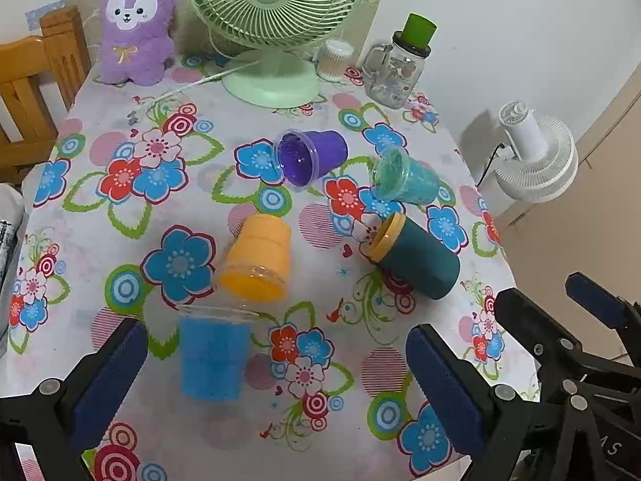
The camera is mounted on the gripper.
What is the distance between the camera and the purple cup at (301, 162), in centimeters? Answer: The purple cup at (301, 162) has a depth from the camera of 39.7 centimeters.
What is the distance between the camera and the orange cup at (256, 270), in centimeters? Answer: The orange cup at (256, 270) has a depth from the camera of 26.5 centimeters.
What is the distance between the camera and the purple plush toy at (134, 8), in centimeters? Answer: The purple plush toy at (134, 8) has a depth from the camera of 36.1 centimeters.
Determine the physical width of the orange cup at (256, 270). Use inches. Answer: A gripper closing on the orange cup at (256, 270) needs an opening of about 2.3 inches.
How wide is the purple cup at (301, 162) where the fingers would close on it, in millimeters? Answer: For the purple cup at (301, 162), the width is 63 millimeters.
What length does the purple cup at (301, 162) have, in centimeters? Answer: Lengthwise, the purple cup at (301, 162) comes in at around 9.2 centimeters.
